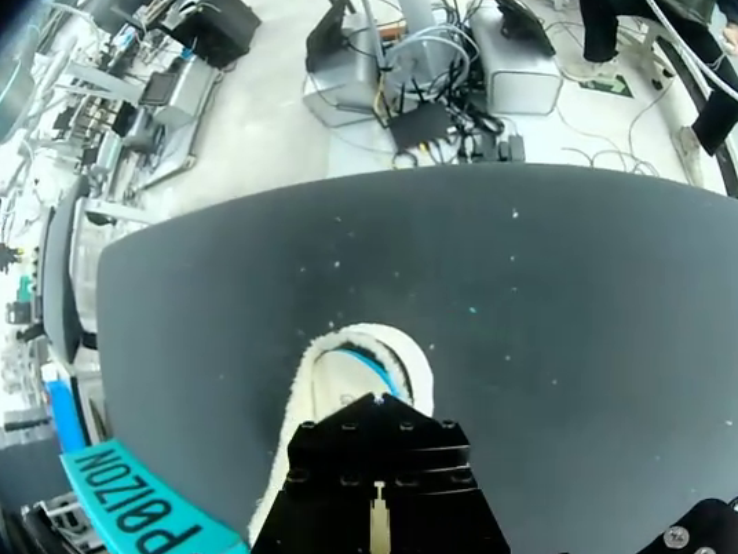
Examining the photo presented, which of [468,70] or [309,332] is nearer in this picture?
[309,332]

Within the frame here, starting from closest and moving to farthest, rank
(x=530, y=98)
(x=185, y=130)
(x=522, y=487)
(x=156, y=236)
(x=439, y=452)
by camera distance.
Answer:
(x=439, y=452) < (x=522, y=487) < (x=156, y=236) < (x=530, y=98) < (x=185, y=130)

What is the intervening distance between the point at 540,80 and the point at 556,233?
2.514ft

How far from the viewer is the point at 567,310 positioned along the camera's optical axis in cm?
15.0

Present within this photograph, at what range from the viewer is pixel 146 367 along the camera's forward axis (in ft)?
0.96

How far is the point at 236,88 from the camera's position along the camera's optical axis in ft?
4.39

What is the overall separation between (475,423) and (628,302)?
5.24 inches

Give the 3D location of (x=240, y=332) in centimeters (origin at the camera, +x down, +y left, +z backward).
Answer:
(4.7, 11.1, -23.0)

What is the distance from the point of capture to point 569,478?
13.4cm

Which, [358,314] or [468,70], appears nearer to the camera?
[358,314]

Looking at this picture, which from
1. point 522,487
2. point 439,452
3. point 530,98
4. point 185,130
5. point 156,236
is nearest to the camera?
point 439,452

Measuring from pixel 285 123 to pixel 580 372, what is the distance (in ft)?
4.50

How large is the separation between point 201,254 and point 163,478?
14.57 inches

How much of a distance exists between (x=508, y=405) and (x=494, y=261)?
93 mm

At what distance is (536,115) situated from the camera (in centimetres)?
74.2

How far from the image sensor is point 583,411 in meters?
0.14

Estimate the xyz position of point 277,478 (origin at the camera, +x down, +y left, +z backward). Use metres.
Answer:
(0.106, 0.050, -0.122)

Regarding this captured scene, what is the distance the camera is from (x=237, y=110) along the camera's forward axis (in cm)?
130.1

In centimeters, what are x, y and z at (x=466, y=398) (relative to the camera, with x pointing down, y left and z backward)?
(7.7, -6.2, -16.7)

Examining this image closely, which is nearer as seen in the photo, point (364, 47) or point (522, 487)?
point (522, 487)

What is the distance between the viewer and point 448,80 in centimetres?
76.1

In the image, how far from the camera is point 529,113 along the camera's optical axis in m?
0.74

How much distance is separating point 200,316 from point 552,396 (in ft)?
1.00
